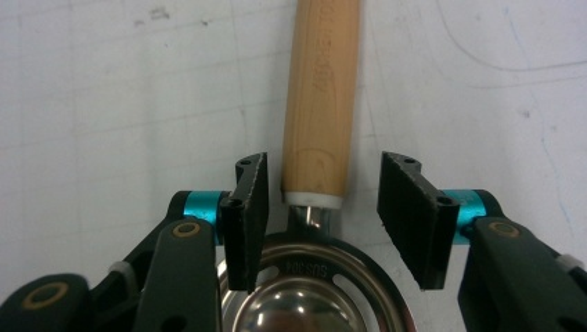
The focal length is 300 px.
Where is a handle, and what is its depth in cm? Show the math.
Position in the image: (321, 89)
Edge pixels: (287, 102), (354, 108)
Apparent span = sqrt((354 - 287)^2 + (108 - 102)^2) = 67 px
Real span: about 2.2 cm
Distance = focal length * real span / apparent span = 300 * 2.2 / 67 = 9.9 cm
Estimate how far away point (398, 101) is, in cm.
11.3
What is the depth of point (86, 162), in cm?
12.1
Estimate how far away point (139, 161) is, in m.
0.12
